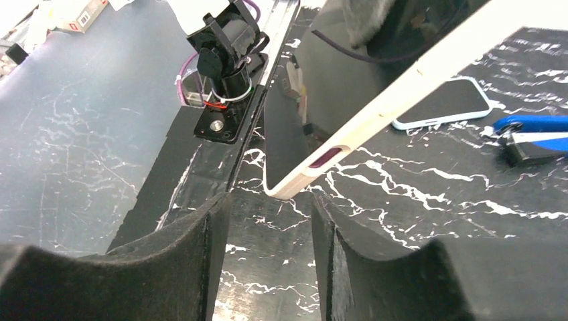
Taken left-right from the claw, the phone at (456,103) is located 27.1 centimetres right.
By my estimate, the phone at (456,103) is 43.6 centimetres from the camera.
